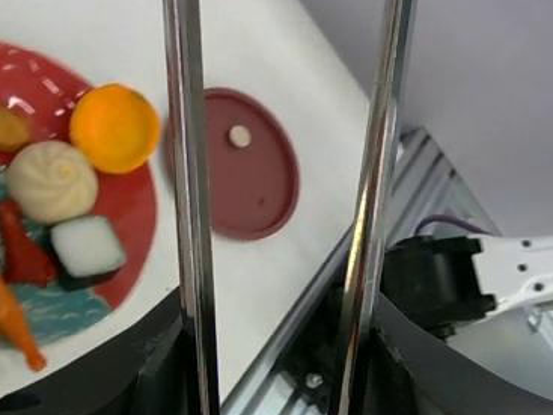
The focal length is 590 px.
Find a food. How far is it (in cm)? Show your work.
Location: (50, 177)
Edge pixels: (28, 146), (74, 216)
Span in the image = √((74 − 28)² + (216 − 146)²) = 84 px
Real span ≈ 5.6 cm
Depth = focal length × real span ÷ span in the image = 590 × 5.6 ÷ 84 = 39.3 cm
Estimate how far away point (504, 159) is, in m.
0.757
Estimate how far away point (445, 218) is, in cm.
72.0
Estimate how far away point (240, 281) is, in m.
0.513
